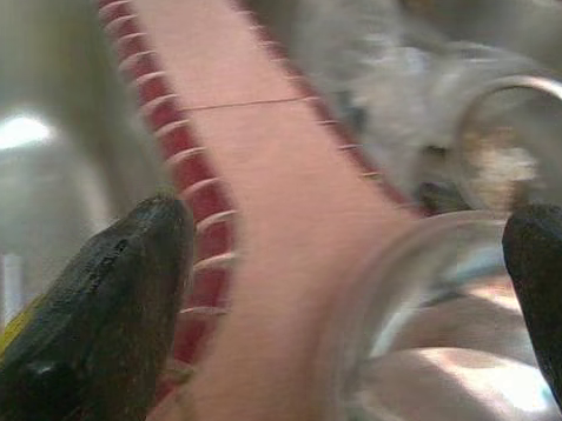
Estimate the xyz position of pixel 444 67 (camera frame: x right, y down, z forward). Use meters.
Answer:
(0.171, -0.150, 0.480)

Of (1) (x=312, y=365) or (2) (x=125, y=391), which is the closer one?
(2) (x=125, y=391)

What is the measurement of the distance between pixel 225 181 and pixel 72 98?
0.218 meters

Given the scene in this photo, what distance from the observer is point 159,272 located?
0.082m

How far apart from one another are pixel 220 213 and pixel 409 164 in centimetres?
28.9

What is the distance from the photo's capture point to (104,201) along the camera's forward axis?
353 mm

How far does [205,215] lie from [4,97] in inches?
10.34

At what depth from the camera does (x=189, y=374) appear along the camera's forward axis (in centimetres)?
13.6

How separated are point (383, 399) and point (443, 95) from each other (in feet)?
1.283

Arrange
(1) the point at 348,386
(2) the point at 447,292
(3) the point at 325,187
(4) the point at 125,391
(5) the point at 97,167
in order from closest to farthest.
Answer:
(4) the point at 125,391, (1) the point at 348,386, (2) the point at 447,292, (3) the point at 325,187, (5) the point at 97,167

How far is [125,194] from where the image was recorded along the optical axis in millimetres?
327

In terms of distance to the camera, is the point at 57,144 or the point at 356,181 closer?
the point at 356,181

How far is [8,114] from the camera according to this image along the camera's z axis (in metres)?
0.365

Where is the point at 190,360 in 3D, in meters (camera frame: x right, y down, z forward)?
(-0.026, 0.043, 0.140)

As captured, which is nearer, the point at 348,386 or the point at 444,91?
the point at 348,386

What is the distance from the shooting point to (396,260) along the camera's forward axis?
0.554ft

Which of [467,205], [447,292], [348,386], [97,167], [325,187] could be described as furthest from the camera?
[467,205]

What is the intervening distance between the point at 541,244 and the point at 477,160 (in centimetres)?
41.0

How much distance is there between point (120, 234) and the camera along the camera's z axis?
0.262 feet

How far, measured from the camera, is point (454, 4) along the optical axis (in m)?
0.476

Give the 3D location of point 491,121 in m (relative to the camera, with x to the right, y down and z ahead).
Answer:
(0.217, -0.092, 0.472)

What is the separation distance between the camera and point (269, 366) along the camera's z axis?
0.457ft
